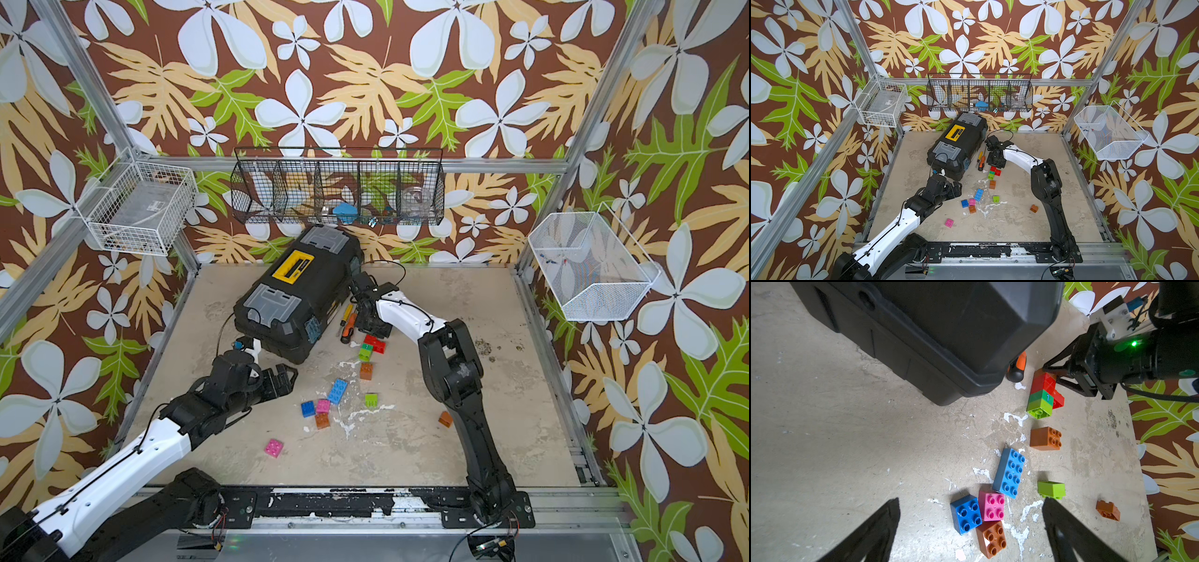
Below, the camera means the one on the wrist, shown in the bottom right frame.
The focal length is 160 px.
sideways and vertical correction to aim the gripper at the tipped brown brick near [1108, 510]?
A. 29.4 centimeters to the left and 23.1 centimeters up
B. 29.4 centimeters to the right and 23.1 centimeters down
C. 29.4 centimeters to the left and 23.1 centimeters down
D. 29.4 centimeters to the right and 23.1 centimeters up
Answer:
B. 29.4 centimeters to the right and 23.1 centimeters down
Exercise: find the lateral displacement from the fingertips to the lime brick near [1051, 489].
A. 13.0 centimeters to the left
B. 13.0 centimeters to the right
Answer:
B. 13.0 centimeters to the right
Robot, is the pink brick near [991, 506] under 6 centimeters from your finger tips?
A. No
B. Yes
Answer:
A. No
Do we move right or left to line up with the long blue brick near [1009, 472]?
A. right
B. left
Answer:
A. right
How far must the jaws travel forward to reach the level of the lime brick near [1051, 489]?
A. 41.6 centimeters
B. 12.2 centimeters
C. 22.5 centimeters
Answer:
B. 12.2 centimeters
